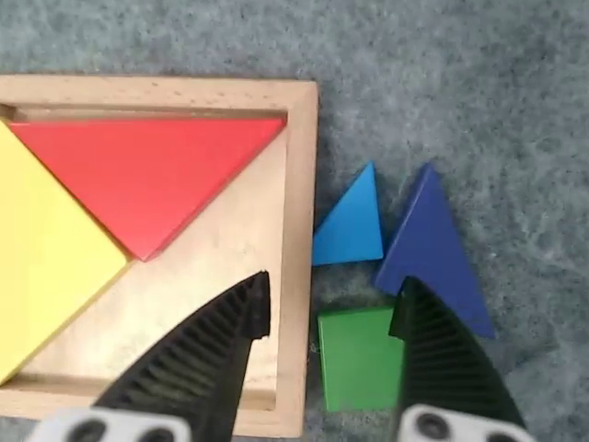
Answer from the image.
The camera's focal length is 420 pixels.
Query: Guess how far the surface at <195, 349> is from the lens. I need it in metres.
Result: Approx. 0.094m
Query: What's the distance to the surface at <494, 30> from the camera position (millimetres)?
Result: Approx. 150mm
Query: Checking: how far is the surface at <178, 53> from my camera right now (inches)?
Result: Approx. 6.0in
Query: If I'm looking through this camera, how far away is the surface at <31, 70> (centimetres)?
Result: Approx. 15.4cm
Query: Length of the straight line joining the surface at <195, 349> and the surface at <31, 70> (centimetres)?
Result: Approx. 12.6cm
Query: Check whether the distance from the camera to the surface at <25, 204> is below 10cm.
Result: No
